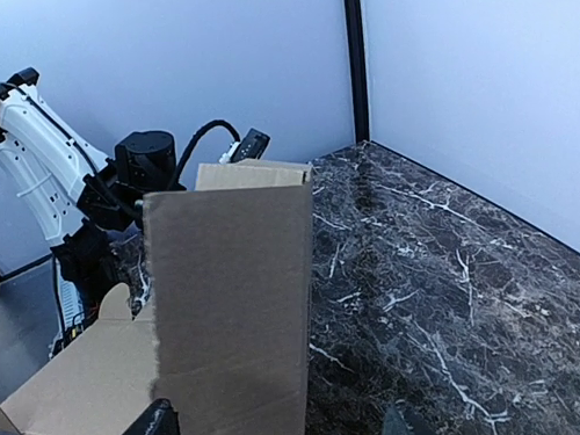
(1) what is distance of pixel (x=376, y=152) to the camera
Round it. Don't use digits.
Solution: Ninety-eight centimetres.
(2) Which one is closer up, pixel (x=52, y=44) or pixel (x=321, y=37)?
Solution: Pixel (x=52, y=44).
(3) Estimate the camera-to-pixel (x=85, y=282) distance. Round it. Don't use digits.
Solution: Sixty-one centimetres.
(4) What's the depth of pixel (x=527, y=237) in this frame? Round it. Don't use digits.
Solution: Sixty-five centimetres.
